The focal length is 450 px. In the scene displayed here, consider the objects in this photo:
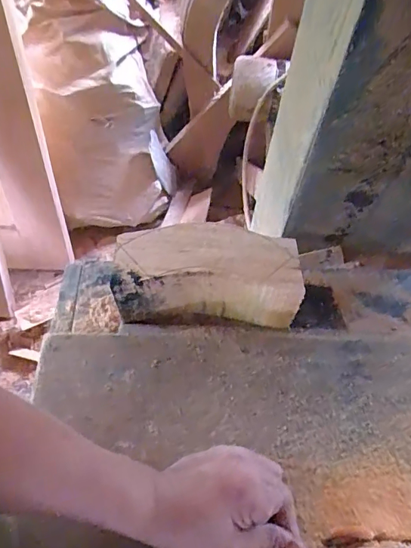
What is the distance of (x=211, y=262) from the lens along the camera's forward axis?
0.434 m

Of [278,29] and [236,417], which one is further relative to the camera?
[278,29]

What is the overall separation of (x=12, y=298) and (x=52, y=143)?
492 mm

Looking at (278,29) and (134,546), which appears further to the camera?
(278,29)

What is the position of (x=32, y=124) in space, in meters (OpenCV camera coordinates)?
(-0.462, -0.399, 1.195)

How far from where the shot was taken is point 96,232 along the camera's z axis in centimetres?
154.6

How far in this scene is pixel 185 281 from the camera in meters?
0.448

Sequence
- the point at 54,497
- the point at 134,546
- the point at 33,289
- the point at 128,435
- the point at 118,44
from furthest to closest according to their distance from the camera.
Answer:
the point at 33,289, the point at 118,44, the point at 128,435, the point at 134,546, the point at 54,497

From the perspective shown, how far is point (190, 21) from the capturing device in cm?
134.8

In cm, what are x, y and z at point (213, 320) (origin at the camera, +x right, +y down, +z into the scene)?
(0.9, 5.3, 50.4)

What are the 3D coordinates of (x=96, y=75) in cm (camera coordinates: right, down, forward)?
(-29.1, -52.8, 118.9)

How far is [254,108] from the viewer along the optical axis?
126.2cm

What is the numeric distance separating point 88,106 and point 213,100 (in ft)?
1.322

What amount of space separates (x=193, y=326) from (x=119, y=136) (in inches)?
38.86

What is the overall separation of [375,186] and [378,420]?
245mm

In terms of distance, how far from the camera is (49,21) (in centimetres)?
109.9

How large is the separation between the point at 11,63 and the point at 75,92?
0.559 ft

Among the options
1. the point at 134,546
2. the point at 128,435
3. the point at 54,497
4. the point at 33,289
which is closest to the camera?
the point at 54,497

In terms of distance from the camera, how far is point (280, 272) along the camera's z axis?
43.6 centimetres

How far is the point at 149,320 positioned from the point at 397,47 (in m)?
0.345

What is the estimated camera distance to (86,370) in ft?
1.527

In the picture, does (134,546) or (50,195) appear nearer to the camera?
(134,546)

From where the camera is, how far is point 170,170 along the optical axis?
152.6 cm
